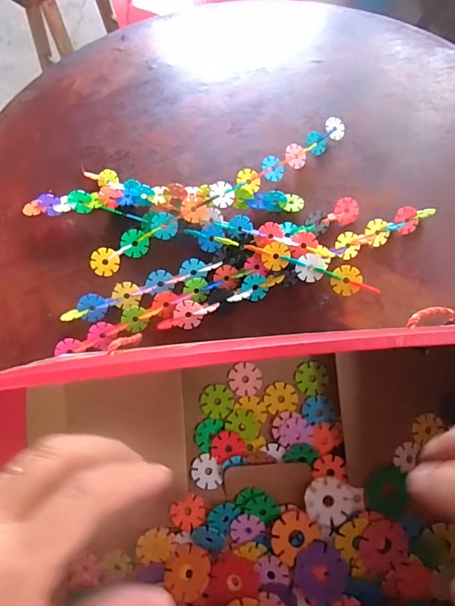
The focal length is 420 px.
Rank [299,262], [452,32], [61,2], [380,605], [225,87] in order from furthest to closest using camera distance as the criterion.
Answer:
[61,2] → [452,32] → [225,87] → [299,262] → [380,605]

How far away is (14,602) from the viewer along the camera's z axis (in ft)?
0.457

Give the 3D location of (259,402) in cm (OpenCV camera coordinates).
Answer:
(3.1, 9.5, 40.0)

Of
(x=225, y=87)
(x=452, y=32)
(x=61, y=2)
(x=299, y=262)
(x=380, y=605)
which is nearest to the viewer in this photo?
(x=380, y=605)

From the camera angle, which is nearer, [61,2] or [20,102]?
[20,102]

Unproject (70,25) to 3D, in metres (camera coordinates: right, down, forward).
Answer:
(-0.647, -1.144, 1.727)

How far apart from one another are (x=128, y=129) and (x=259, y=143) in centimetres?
19.7

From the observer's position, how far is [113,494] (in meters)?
0.171

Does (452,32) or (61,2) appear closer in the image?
(452,32)

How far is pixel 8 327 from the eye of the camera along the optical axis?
19.02 inches

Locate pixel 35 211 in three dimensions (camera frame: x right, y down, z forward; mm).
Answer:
(-245, -117, 534)

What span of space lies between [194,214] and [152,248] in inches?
2.58

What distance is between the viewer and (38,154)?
60.0 cm

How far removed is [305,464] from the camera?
38.3 cm

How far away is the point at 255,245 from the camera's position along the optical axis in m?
0.480

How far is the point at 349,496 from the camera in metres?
0.369

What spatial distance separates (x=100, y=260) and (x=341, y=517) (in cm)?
35.8

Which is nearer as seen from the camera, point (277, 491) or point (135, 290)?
point (277, 491)

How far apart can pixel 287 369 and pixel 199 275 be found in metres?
0.153

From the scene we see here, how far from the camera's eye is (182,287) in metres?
0.479

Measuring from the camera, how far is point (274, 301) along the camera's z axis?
1.577 feet

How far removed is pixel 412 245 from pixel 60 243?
0.439 meters

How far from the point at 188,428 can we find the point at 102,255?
21.9 cm
